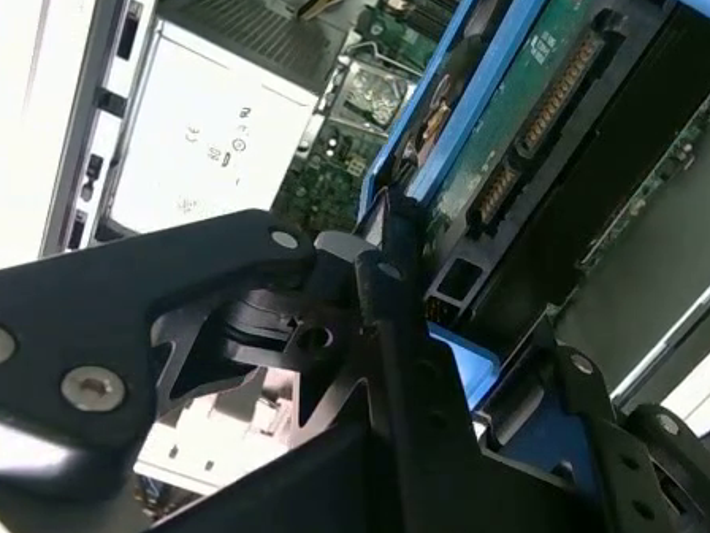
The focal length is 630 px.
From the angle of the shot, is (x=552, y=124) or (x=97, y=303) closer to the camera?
(x=97, y=303)

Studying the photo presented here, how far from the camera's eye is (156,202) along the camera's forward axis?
343 mm

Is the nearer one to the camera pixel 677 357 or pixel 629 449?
pixel 629 449

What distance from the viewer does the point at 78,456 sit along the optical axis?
0.064m

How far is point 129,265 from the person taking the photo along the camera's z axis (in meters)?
0.089

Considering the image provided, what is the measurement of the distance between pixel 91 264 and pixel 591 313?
444mm

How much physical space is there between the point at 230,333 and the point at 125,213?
26.6 centimetres

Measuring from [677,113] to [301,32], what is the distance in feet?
1.030

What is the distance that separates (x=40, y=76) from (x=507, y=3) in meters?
0.434

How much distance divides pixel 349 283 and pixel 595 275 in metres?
0.425

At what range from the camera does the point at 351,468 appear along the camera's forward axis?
7.7 cm

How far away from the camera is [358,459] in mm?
79

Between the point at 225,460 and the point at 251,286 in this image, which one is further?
the point at 225,460

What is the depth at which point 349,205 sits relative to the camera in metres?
0.488

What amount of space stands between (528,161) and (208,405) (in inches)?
22.45

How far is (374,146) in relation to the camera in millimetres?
463

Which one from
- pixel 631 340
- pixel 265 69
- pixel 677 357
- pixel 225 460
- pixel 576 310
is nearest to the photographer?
pixel 265 69

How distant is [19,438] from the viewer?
63 mm

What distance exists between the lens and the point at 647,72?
0.335 ft

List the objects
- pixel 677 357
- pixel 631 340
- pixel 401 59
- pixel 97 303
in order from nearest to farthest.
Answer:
pixel 97 303 < pixel 677 357 < pixel 631 340 < pixel 401 59

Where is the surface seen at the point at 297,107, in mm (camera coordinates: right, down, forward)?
(-27, -76, 310)

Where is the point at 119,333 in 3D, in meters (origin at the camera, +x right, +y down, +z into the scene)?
(-0.028, 0.008, 0.078)

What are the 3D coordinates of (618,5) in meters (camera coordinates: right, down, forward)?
(0.042, -0.042, 0.099)
